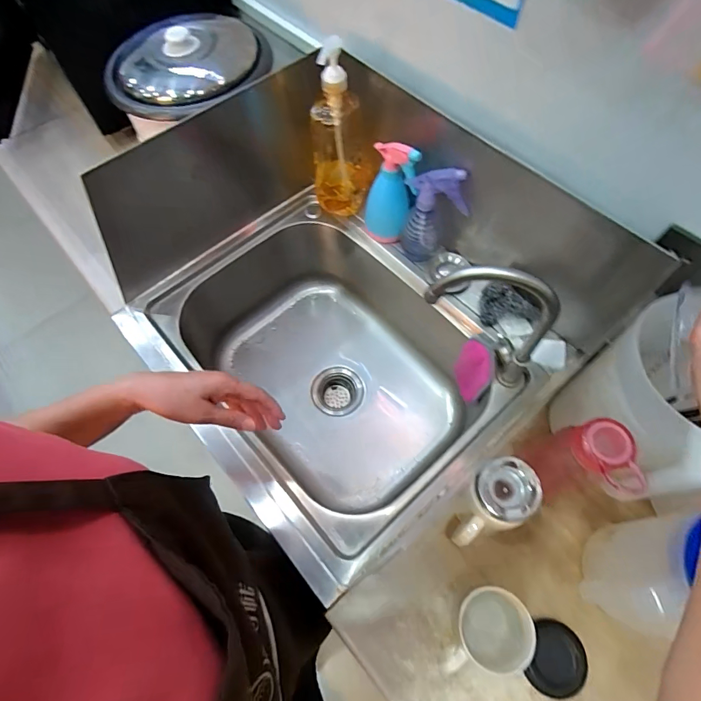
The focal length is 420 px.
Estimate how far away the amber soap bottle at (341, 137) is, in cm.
73.8
